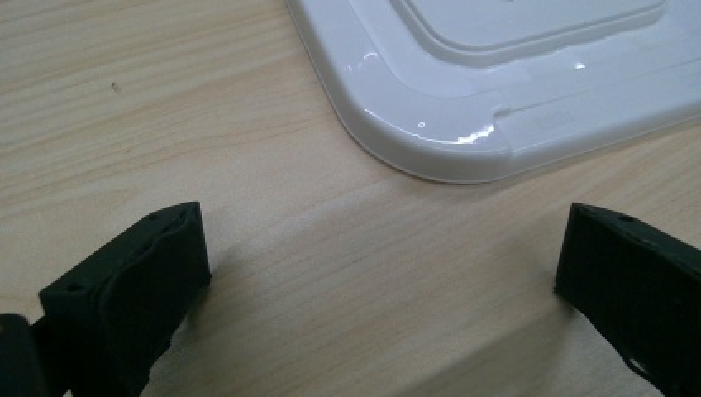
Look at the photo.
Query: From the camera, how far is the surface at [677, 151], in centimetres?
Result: Roughly 11.6 cm from the viewpoint.
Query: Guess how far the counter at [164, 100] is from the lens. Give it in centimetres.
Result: The counter at [164, 100] sits about 12.4 cm away.
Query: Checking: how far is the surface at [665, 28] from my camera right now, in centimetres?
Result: The camera is 13.0 cm from the surface at [665, 28].
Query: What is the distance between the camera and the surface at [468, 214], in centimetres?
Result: It's about 10.6 cm away.
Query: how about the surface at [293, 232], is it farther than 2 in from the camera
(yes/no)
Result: Yes
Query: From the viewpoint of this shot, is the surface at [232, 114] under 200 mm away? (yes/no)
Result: Yes
